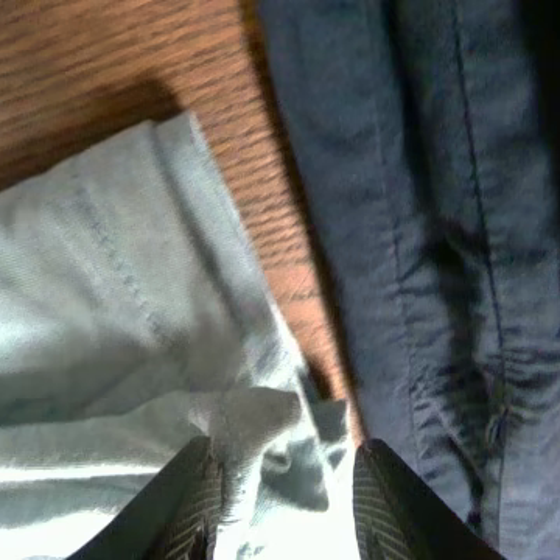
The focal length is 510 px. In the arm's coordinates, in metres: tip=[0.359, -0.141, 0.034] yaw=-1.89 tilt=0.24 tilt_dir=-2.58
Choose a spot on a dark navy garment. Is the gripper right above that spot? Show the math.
Dark navy garment: at (430, 84)
Going straight down, the gripper lands at: (261, 359)
Gap right in the image ≈ 0.029 m
Gap up in the image ≈ 0.062 m
Image right, in the arm's axes = (cos(yaw), sin(yaw)) = (cos(-1.89), sin(-1.89)) = (-0.314, -0.949)
Image up, in the arm's axes = (-sin(yaw), cos(yaw)) = (0.949, -0.314)
Move = gap right * image right + gap up * image up = 0.029 * (-0.314, -0.949) + 0.062 * (0.949, -0.314) = (0.050, -0.047) m
Target = tip + move = (0.359, -0.141) + (0.050, -0.047) = (0.409, -0.188) m
Distance to move = sqrt(0.050^2 + (-0.047)^2) = 0.069 m
Lined up (within 0.02 m)? 0.069 >= 0.02, so no
